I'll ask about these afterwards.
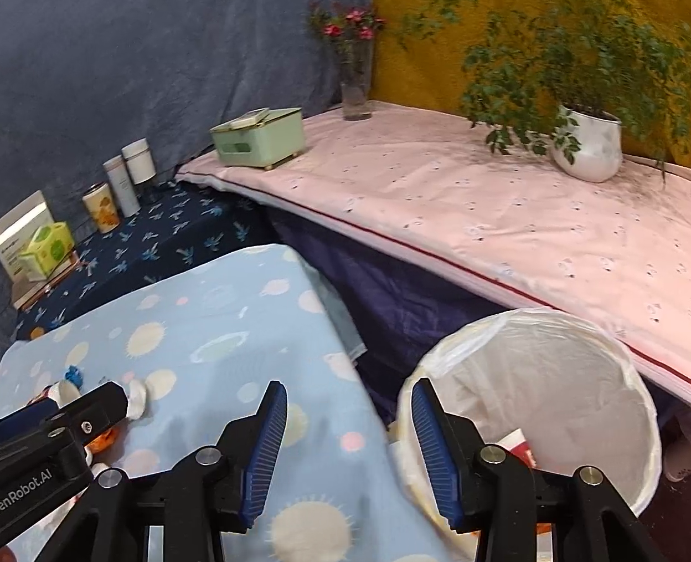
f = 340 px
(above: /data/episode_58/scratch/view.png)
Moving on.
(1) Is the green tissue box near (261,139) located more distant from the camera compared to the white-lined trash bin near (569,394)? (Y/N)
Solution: Y
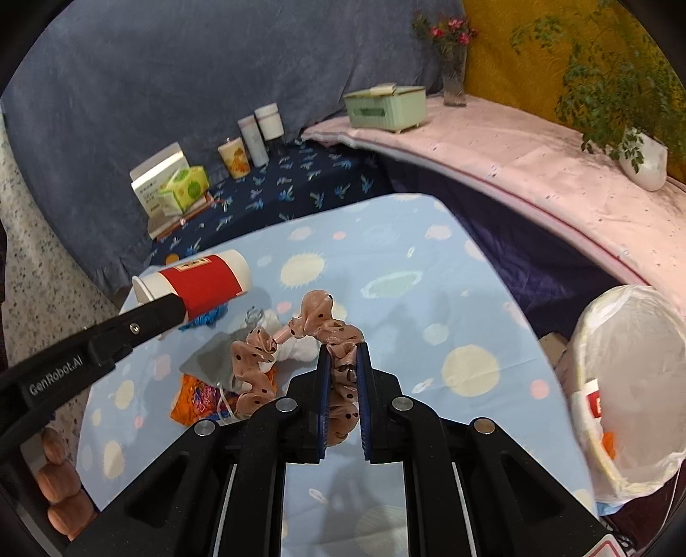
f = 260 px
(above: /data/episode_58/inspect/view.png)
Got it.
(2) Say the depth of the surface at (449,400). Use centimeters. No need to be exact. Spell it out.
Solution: Twenty centimetres
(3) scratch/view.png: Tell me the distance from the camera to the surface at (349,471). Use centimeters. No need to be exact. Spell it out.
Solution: Twenty-four centimetres
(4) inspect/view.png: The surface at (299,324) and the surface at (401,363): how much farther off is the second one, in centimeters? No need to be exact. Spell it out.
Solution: Eleven centimetres
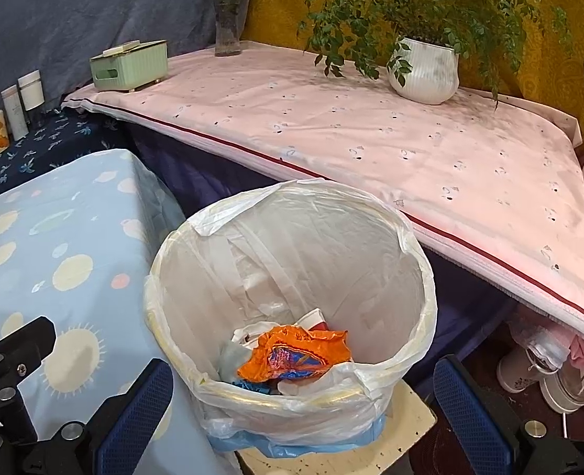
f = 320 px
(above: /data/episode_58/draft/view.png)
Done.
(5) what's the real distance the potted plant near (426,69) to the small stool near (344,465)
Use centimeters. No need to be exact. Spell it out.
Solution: Seventy centimetres
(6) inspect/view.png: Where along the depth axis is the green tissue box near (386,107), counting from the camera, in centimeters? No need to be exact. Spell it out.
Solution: Fifty-two centimetres
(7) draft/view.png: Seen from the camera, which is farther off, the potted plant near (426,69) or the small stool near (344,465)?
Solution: The potted plant
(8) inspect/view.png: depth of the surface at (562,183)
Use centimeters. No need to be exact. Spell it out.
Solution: Thirty-two centimetres
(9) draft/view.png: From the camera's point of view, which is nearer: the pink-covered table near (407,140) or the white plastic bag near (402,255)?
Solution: The white plastic bag
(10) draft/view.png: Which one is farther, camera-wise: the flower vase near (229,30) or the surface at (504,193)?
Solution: The flower vase near (229,30)
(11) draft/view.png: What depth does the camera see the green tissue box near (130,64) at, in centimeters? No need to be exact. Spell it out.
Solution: Sixty-two centimetres
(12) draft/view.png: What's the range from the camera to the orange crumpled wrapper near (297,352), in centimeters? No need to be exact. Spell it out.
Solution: Thirty-six centimetres
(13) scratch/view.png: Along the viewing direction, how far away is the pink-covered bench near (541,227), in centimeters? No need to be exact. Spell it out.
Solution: Forty-two centimetres
